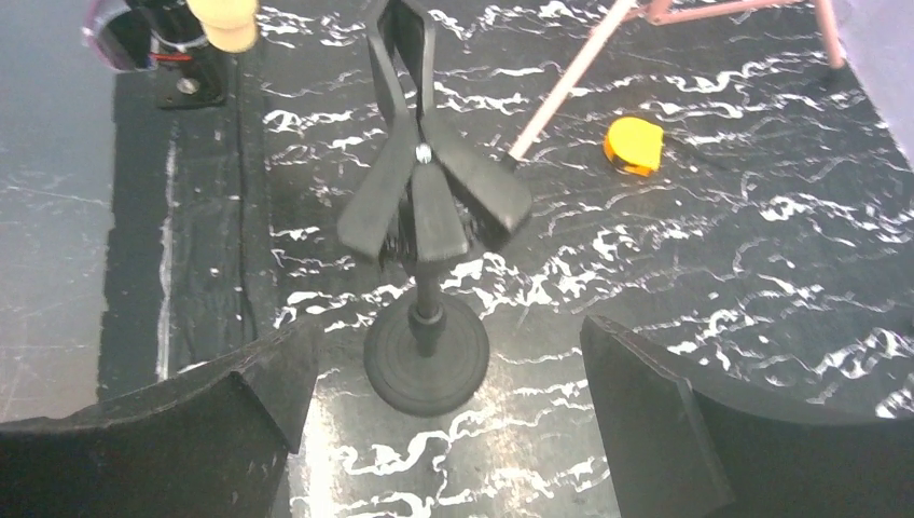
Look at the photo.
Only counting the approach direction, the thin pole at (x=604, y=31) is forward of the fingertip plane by 33.5 centimetres.
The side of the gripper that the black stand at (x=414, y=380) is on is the left.
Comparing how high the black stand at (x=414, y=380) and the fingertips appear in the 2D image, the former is lower.
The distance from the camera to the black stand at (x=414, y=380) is 40.5 centimetres.
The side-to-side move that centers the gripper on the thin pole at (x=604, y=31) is 13.5 centimetres right.
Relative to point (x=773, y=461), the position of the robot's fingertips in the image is higher.
